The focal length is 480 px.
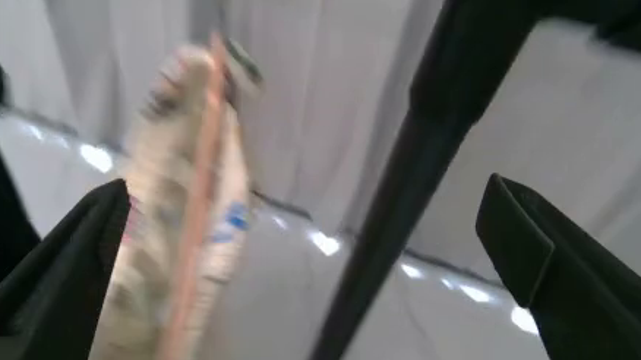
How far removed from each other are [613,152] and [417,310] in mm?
610

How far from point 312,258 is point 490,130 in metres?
0.60

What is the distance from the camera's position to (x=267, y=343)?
3.856 ft

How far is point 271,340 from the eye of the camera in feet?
3.88

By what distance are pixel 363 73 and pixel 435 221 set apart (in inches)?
18.59

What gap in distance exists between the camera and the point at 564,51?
2.987 ft

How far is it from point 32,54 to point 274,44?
0.77 m

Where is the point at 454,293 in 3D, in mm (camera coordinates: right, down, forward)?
(381, 326, 1386)

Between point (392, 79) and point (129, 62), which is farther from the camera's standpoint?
point (129, 62)

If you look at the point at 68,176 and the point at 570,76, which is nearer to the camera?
the point at 570,76

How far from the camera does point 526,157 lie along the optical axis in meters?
1.09

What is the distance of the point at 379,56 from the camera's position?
1.00 meters

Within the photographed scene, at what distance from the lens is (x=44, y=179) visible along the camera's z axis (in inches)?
53.94

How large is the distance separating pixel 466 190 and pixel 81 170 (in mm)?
1127

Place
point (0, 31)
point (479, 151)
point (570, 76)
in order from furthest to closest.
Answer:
point (0, 31) → point (479, 151) → point (570, 76)

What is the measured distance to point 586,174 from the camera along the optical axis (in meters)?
1.08

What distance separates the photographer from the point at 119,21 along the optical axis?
3.877 feet

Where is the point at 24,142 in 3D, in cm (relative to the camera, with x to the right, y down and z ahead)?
(-96.4, -12.4, 145.0)

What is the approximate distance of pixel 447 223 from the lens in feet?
4.25

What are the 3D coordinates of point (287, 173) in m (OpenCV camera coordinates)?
(-0.097, -0.018, 1.379)

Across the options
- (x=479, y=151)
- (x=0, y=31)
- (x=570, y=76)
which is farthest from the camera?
(x=0, y=31)

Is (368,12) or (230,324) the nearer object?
(368,12)

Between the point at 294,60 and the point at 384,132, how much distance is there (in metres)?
0.27
